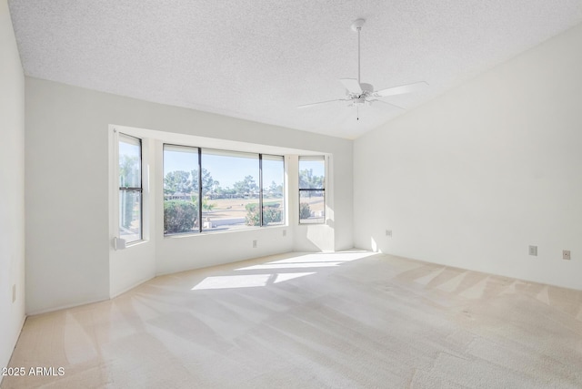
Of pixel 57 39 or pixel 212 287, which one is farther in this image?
pixel 212 287

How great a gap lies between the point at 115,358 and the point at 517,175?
5.45 m

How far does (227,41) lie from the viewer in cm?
285

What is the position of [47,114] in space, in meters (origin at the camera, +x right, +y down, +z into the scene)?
(-2.71, -0.89, 3.04)

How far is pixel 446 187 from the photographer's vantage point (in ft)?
16.1

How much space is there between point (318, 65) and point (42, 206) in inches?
142

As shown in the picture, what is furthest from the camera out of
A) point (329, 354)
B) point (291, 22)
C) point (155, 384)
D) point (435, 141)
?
point (435, 141)

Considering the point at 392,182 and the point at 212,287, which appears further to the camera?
the point at 392,182

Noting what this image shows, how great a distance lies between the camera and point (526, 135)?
13.2 feet

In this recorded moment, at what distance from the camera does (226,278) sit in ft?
14.0

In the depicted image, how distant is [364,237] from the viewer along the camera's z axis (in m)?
6.29

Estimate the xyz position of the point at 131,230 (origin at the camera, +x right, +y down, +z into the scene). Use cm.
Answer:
(-237, 54, 405)

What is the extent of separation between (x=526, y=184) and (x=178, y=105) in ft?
17.2

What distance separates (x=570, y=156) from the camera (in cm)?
366

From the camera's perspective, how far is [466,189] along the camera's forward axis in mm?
4641

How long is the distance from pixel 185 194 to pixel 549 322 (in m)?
5.15

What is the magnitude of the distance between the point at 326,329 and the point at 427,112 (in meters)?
4.39

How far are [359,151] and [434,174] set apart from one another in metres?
1.79

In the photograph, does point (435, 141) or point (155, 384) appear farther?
point (435, 141)

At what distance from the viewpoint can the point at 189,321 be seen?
285 centimetres

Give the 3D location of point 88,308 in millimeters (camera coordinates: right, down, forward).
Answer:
(-2344, 1317, 3156)

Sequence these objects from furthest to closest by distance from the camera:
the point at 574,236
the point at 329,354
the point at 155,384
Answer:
the point at 574,236
the point at 329,354
the point at 155,384

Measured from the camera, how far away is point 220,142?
185 inches
